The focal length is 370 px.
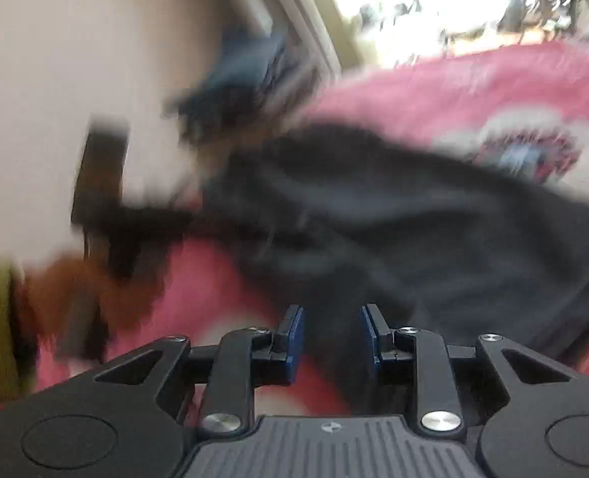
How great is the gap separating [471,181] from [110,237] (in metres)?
0.285

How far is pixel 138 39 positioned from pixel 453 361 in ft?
5.599

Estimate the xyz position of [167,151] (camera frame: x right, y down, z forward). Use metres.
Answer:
(-0.562, -0.376, 1.520)

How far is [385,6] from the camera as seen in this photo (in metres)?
1.803

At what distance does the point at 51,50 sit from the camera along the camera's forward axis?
1050 millimetres

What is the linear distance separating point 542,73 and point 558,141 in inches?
8.49

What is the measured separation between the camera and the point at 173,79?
1.501 m

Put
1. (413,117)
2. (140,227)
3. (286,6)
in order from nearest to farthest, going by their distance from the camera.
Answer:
1. (140,227)
2. (413,117)
3. (286,6)

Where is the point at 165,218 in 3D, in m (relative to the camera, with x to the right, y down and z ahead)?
(-0.092, -0.014, 0.253)

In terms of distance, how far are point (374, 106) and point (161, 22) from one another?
1380 mm

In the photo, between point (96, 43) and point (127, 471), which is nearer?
point (127, 471)

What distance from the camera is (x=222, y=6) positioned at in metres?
1.479

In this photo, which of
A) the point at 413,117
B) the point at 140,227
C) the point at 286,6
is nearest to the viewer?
the point at 140,227

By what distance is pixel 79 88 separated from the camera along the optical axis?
117.9 centimetres

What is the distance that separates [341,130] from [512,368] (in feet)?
1.328

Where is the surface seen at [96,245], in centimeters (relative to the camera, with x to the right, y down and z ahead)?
(-14.6, 0.6, 24.4)

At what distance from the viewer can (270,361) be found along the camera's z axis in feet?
0.300

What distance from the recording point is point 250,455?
0.050m

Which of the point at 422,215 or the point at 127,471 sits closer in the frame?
the point at 127,471

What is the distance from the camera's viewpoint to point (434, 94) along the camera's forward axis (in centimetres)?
49.4

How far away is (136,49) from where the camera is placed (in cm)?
134.5

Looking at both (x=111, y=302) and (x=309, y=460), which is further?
(x=111, y=302)

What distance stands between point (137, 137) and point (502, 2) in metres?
2.040
